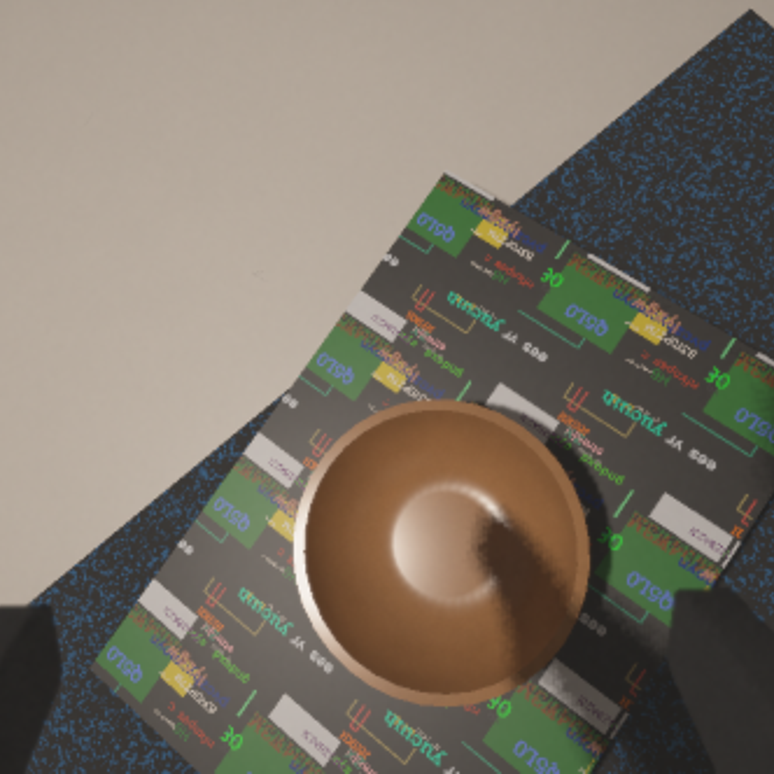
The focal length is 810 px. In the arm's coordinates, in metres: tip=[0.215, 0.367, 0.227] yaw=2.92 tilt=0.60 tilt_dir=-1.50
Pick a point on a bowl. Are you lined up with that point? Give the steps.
Bowl: at (441, 553)
Going straight down, the gripper lands at: (462, 562)
Gap right in the image ≈ -0.006 m
Gap up in the image ≈ 0.003 m
Image right, in the arm's axes = (cos(yaw), sin(yaw)) = (cos(2.92), sin(2.92)) = (-0.976, 0.220)
Image up, in the arm's axes = (-sin(yaw), cos(yaw)) = (-0.220, -0.976)
Move = gap right * image right + gap up * image up = -0.006 * (-0.976, 0.220) + 0.003 * (-0.220, -0.976) = (0.005, -0.004) m
Goal = tip + move = (0.215, 0.367) + (0.005, -0.004) = (0.220, 0.363) m
Length of the move = sqrt(0.005^2 + (-0.004)^2) = 0.006 m
Lined up (within 0.02 m)? 0.006 < 0.02, so yes
